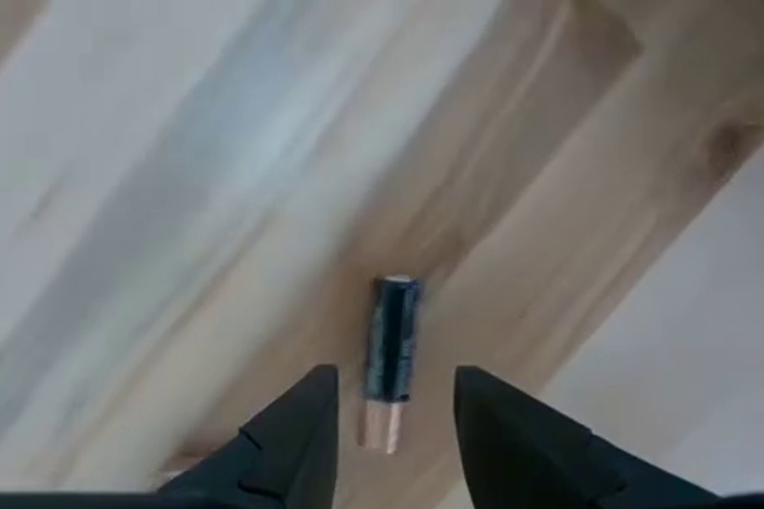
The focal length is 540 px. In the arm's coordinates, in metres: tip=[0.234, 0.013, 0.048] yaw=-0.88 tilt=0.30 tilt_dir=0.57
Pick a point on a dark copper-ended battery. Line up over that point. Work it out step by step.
Dark copper-ended battery: at (393, 325)
Spot straight below the gripper: (379, 364)
Error right in the picture ≈ 0.005 m
Error up in the picture ≈ 0.010 m
Picture right, in the arm's axes = (cos(yaw), sin(yaw)) = (cos(-0.88), sin(-0.88)) = (0.637, -0.771)
Picture up, in the arm's axes = (-sin(yaw), cos(yaw)) = (0.771, 0.637)
Move = error right × picture right + error up × picture up = 0.005 × (0.637, -0.771) + 0.010 × (0.771, 0.637) = (0.011, 0.003) m
New position = tip + move = (0.234, 0.013) + (0.011, 0.003) = (0.245, 0.016) m
Length of the move = √(0.011² + 0.003²) = 0.011 m
Lined up before the move (within 0.02 m)? 0.011 < 0.02, so yes
